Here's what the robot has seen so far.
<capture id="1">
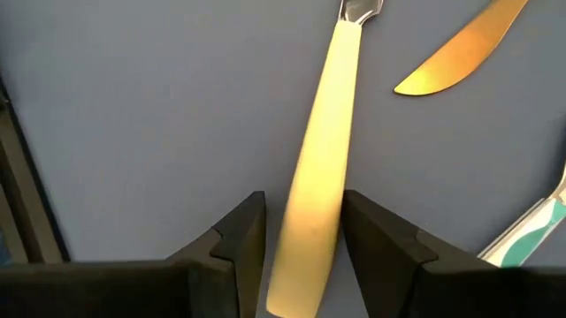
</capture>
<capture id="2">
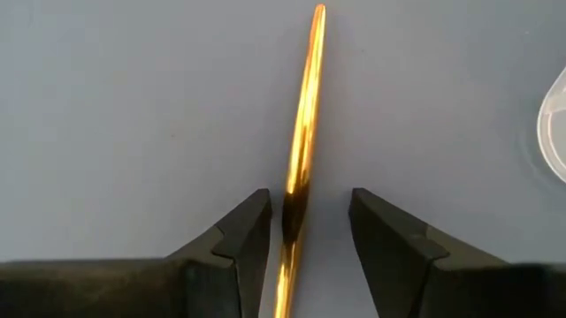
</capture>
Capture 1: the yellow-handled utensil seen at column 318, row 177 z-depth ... 0.097 m.
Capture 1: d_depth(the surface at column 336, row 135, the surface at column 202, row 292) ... 0.056 m.
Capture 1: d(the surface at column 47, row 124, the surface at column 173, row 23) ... 0.070 m.
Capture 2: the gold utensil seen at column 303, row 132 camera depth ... 0.099 m.
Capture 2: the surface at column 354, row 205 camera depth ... 0.100 m.
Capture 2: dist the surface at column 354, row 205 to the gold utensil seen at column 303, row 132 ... 0.031 m.
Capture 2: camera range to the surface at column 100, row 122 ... 0.109 m.
